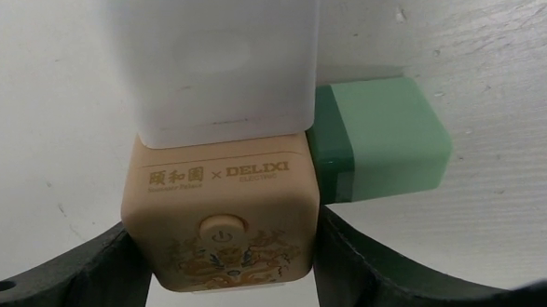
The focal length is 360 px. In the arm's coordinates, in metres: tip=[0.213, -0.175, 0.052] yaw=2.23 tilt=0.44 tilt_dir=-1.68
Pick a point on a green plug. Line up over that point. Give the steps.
Green plug: pixel (381, 140)
Going straight down, the gripper lands at: (234, 207)
Gap right in the image ≈ 0.050 m
Gap up in the image ≈ 0.041 m
Image right, in the arm's axes = (cos(yaw), sin(yaw)) = (cos(2.23), sin(2.23)) = (-0.612, 0.790)
Image up, in the arm's axes = (-sin(yaw), cos(yaw)) = (-0.790, -0.612)
Move = gap right × image right + gap up × image up = 0.050 × (-0.612, 0.790) + 0.041 × (-0.790, -0.612) = (-0.063, 0.014) m
Goal = tip + move = (0.213, -0.175) + (-0.063, 0.014) = (0.150, -0.161) m
Length of the move = √((-0.063)² + 0.014²) = 0.065 m
Lined up already (within 0.02 m)? 0.065 ≥ 0.02, so no
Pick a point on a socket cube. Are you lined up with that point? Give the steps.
Socket cube: pixel (219, 211)
Going straight down, the gripper lands at: (234, 207)
Gap right in the image ≈ 0.010 m, after correcting for the viewing angle (in raw pixels, the point is left of the landing spot)
Gap up in the image ≈ 0.030 m
Image right, in the arm's axes = (cos(yaw), sin(yaw)) = (cos(2.23), sin(2.23)) = (-0.612, 0.790)
Image up, in the arm's axes = (-sin(yaw), cos(yaw)) = (-0.790, -0.612)
Move = gap right × image right + gap up × image up = 0.010 × (-0.612, 0.790) + 0.030 × (-0.790, -0.612) = (-0.030, -0.010) m
Goal = tip + move = (0.213, -0.175) + (-0.030, -0.010) = (0.183, -0.185) m
Length of the move = √((-0.030)² + (-0.010)²) = 0.032 m
Lined up (within 0.02 m)? 0.032 ≥ 0.02, so no
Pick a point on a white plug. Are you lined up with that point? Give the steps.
White plug: pixel (211, 33)
Going straight down, the gripper lands at: (234, 207)
Gap right in the image ≈ 0.007 m, after correcting for the viewing angle (in raw pixels, the point is left of the landing spot)
Gap up in the image ≈ 0.076 m
Image right, in the arm's axes = (cos(yaw), sin(yaw)) = (cos(2.23), sin(2.23)) = (-0.612, 0.790)
Image up, in the arm's axes = (-sin(yaw), cos(yaw)) = (-0.790, -0.612)
Move = gap right × image right + gap up × image up = 0.007 × (-0.612, 0.790) + 0.076 × (-0.790, -0.612) = (-0.064, -0.041) m
Goal = tip + move = (0.213, -0.175) + (-0.064, -0.041) = (0.149, -0.216) m
Length of the move = √((-0.064)² + (-0.041)²) = 0.076 m
Lined up (within 0.02 m)? 0.076 ≥ 0.02, so no
